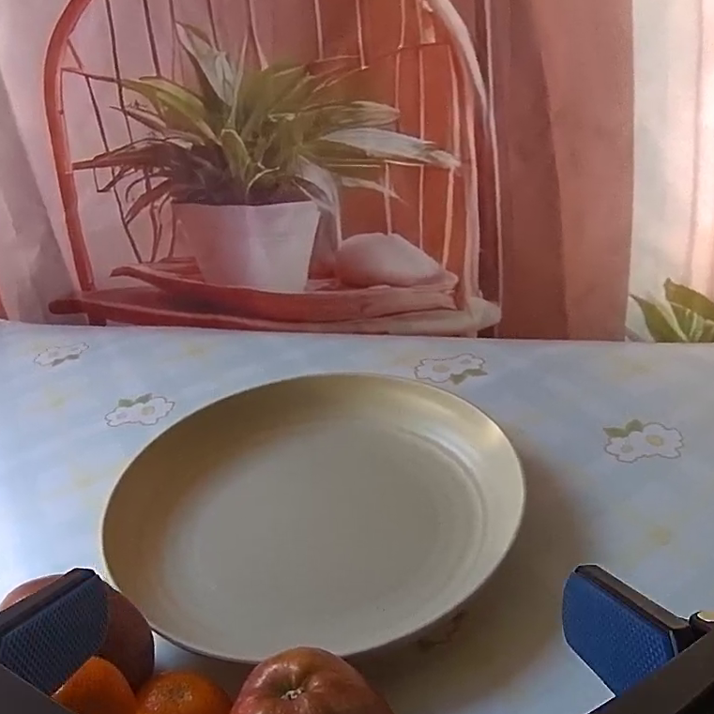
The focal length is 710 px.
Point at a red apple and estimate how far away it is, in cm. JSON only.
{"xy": [307, 706], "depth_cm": 19.3}
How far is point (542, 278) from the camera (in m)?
0.578
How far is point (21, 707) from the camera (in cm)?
6.8
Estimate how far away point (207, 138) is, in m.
0.578
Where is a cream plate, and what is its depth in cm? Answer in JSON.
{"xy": [332, 512], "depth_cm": 34.6}
